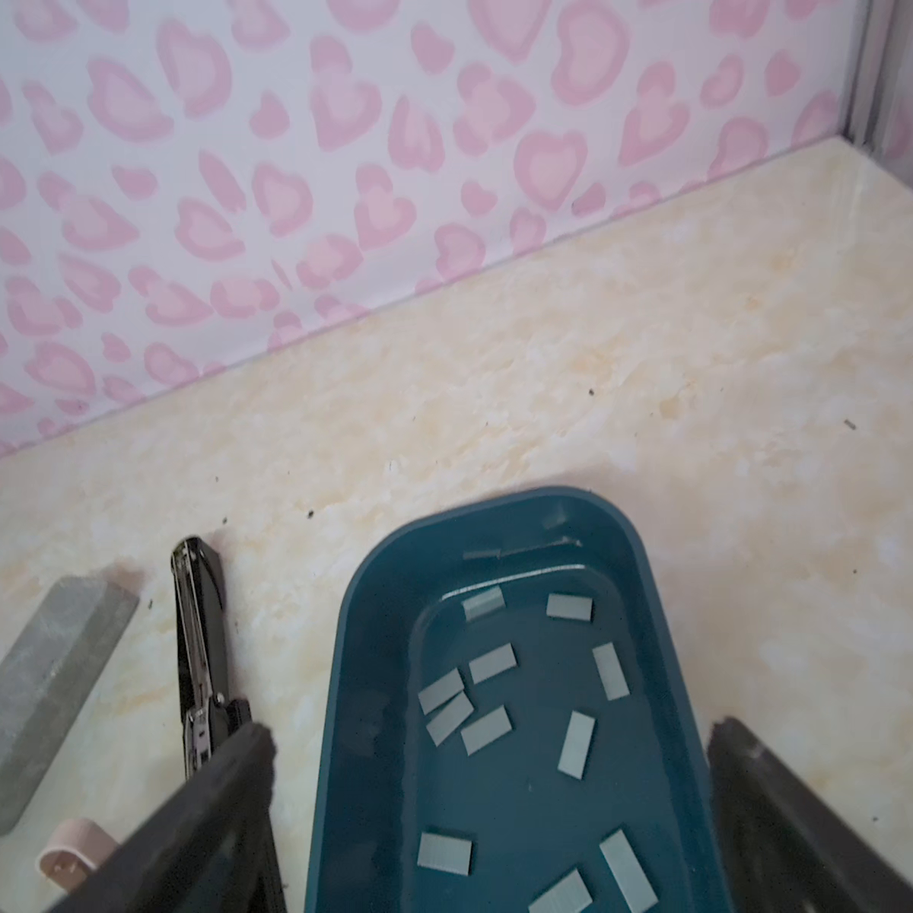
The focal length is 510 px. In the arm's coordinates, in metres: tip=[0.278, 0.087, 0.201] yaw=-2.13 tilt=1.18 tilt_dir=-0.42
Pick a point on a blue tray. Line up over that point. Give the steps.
Blue tray: at (548, 540)
Going straight down, the gripper lands at: (619, 840)
Error right in the image ≈ -0.014 m
Error up in the image ≈ 0.134 m
Image right, in the arm's axes = (cos(yaw), sin(yaw)) = (cos(-2.13), sin(-2.13)) = (-0.531, -0.848)
Image up, in the arm's axes = (-sin(yaw), cos(yaw)) = (0.848, -0.531)
Move = error right · image right + error up · image up = -0.014 · (-0.531, -0.848) + 0.134 · (0.848, -0.531) = (0.121, -0.059) m
New position = tip + move = (0.278, 0.087) + (0.121, -0.059) = (0.399, 0.028) m
Distance to move = √(0.121² + (-0.059)²) = 0.135 m
Lined up before moving (within 0.02 m)? 0.135 ≥ 0.02, so no
